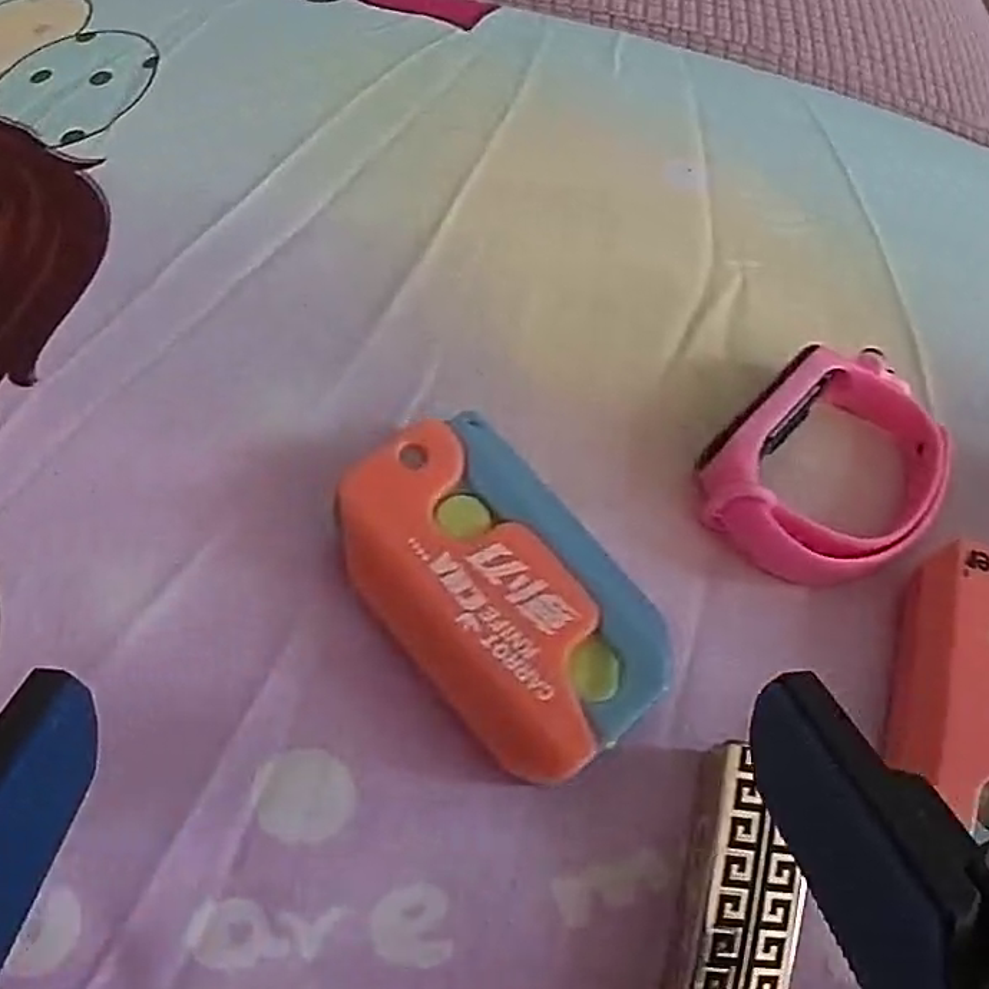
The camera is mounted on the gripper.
> From the camera, how far is the gold patterned lighter? Reply in plain English.
It's roughly 12.9 centimeters from the lens.
> From the camera, how far is the pink watch? Reply in plain English.
It's roughly 19.2 centimeters from the lens.
> From the camera, how far is the orange-and-blue toy knife? Reply in plain English.
It's roughly 15.4 centimeters from the lens.
> The orange-and-blue toy knife length? Reply in plain English.
It's 7.0 centimeters long.
> Would you mind estimating how wide the orange-and-blue toy knife is? Reply in plain English.
I'd put it at 4.1 centimeters.
